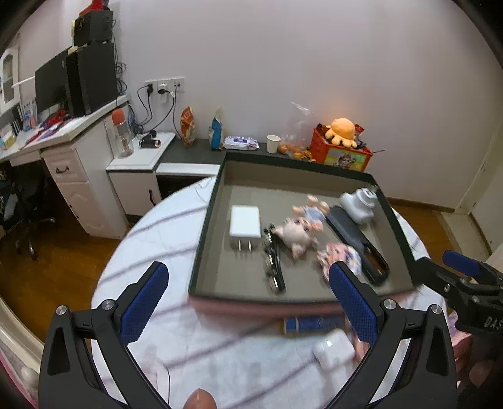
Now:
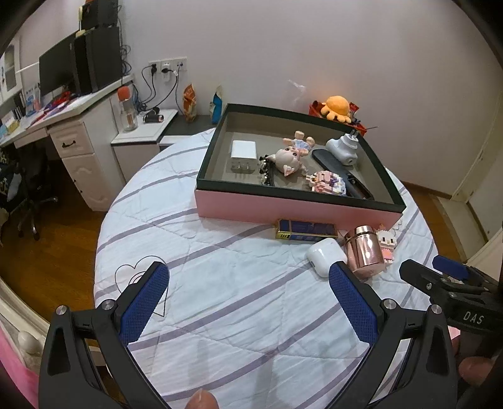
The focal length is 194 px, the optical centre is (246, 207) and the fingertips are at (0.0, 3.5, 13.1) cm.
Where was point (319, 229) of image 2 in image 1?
[329, 322]
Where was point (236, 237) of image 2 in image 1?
[238, 337]
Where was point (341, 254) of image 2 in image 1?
[349, 347]
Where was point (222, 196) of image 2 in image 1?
[221, 303]
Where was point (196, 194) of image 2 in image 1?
[191, 298]
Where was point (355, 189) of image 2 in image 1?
[370, 261]
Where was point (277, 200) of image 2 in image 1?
[286, 308]
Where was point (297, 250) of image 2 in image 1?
[303, 345]
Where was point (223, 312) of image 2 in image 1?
out of view
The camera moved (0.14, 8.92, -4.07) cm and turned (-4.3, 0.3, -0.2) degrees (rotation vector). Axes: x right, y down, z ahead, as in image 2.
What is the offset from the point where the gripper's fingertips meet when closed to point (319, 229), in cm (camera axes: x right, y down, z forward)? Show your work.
In image 1: (329, 322)
Lens distortion: too large to triangulate
Depth by eye ≈ 22.7 cm
Right of the camera ≈ 9.0 cm
Down from the camera ≈ 2.7 cm
From the fingertips = (right, down, depth) − fingertips = (9.0, 2.7, 22.7) − (0.0, 3.5, 13.1) = (9.0, -0.8, 9.6) cm
Would the fingertips close on that exact spot? no
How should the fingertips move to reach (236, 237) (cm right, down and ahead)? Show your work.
In image 1: (238, 337)
Lens distortion: too large to triangulate
Depth by eye ≈ 22.2 cm
Right of the camera = (x − centre x) × depth / focal length = (236 − 246) × 22.2 / 194 = -1.1 cm
Down from the camera = (y − centre y) × depth / focal length = (237 − 207) × 22.2 / 194 = 3.4 cm
From the fingertips = (right, down, depth) − fingertips = (-1.1, 3.4, 22.2) − (0.0, 3.5, 13.1) = (-1.1, -0.1, 9.1) cm
Would the fingertips close on that exact spot? no
